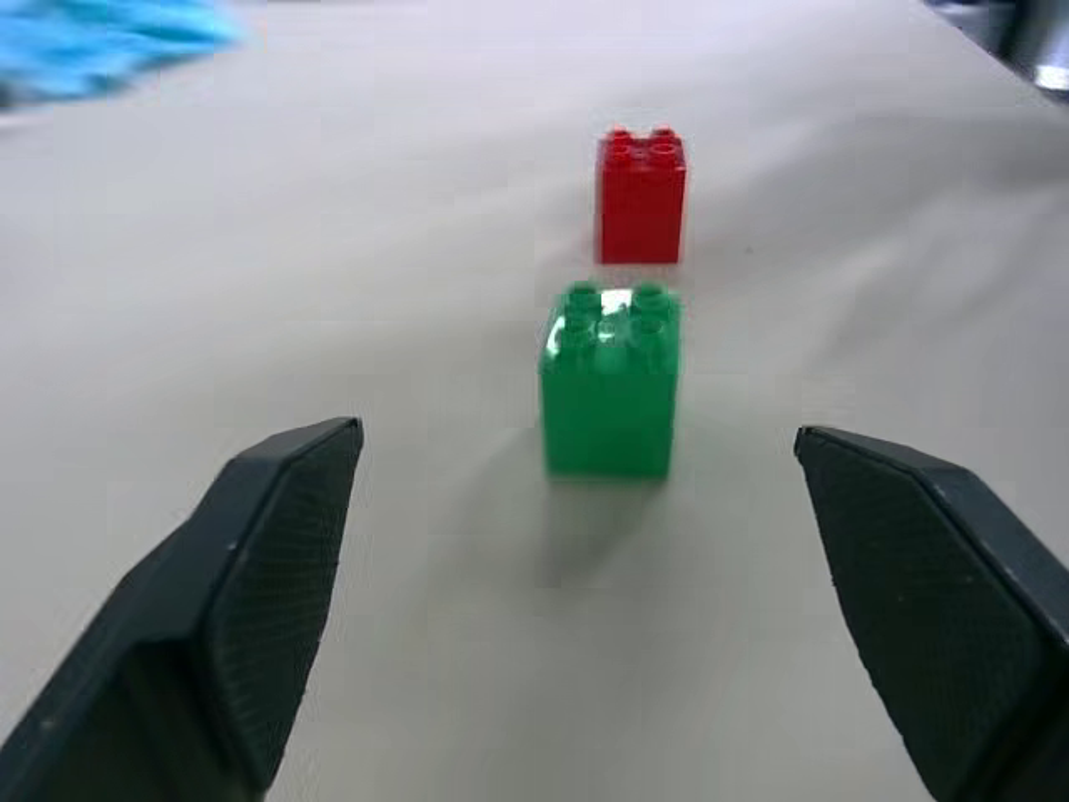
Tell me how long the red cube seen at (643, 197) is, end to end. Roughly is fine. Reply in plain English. 51 millimeters or so.
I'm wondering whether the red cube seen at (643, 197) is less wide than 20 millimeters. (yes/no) No
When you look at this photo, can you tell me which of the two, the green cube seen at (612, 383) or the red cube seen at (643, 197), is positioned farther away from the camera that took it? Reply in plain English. the red cube
